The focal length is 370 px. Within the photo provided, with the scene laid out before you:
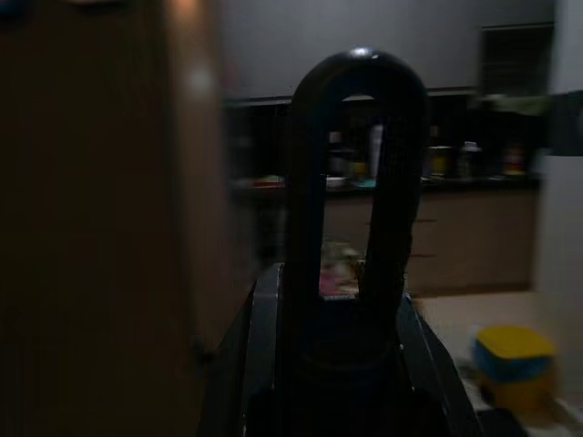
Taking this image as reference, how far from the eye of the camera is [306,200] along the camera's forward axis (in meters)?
0.06

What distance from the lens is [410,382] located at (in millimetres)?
67

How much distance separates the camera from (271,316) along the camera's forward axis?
75 millimetres

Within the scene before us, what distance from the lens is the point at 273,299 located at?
0.08 m

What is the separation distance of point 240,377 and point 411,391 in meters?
0.03

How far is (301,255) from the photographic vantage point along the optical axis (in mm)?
65

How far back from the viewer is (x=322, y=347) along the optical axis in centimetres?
7.3

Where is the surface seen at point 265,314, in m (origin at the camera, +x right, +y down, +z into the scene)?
(-0.006, 0.020, 0.075)

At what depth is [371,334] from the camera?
0.07 metres

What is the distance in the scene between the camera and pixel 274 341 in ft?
0.23

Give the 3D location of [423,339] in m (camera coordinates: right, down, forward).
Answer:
(0.026, 0.024, 0.074)

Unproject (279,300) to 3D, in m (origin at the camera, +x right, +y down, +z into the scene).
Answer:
(-0.003, 0.017, 0.077)

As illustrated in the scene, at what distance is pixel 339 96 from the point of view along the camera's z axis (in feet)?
0.21
